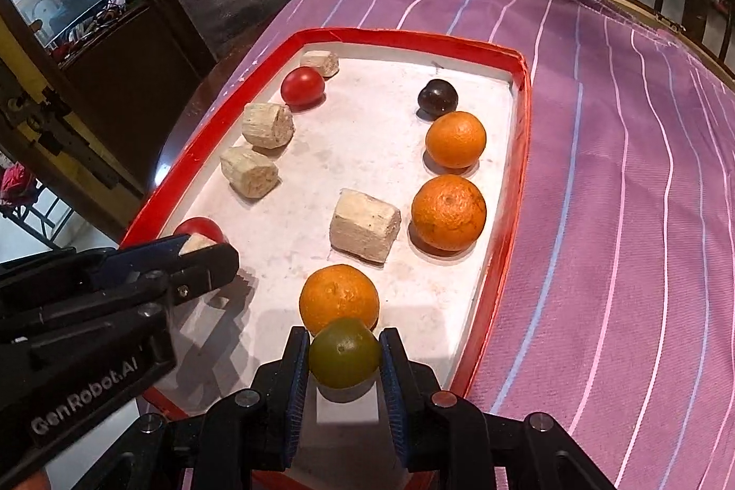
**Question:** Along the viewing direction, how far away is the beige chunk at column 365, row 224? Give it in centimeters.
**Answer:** Roughly 14.4 centimeters.

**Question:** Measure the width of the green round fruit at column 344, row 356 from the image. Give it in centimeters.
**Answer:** Roughly 2.6 centimeters.

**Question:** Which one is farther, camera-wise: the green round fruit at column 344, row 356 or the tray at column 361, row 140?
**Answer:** The tray.

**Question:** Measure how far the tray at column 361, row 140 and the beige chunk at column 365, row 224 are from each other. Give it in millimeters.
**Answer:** Roughly 84 millimeters.

